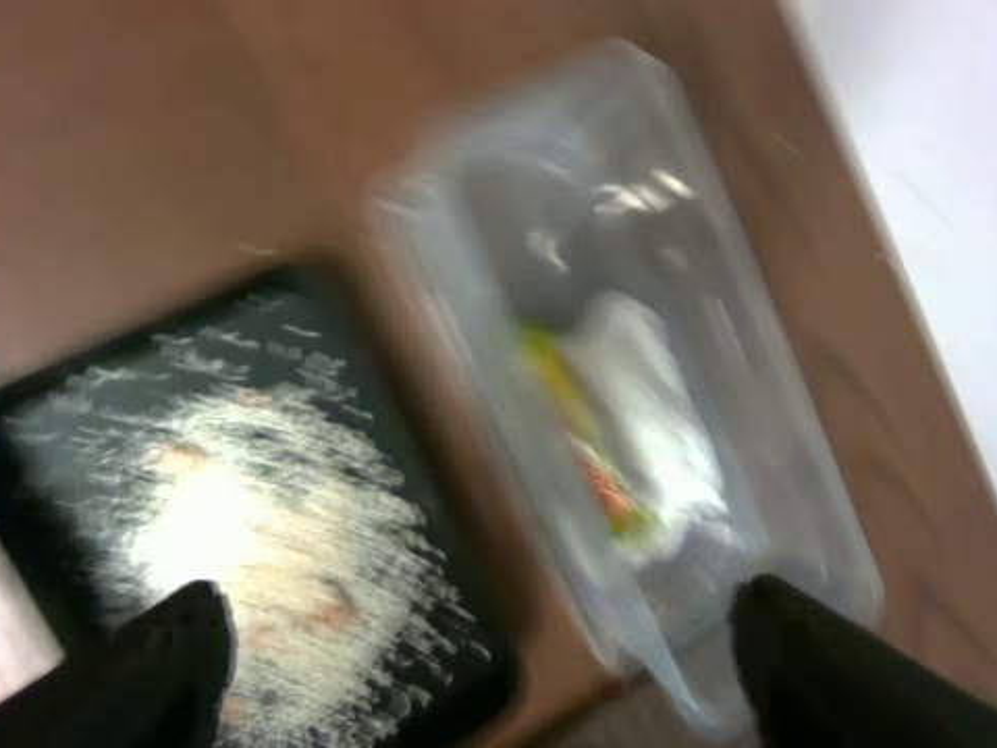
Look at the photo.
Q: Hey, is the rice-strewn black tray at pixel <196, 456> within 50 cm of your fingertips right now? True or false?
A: True
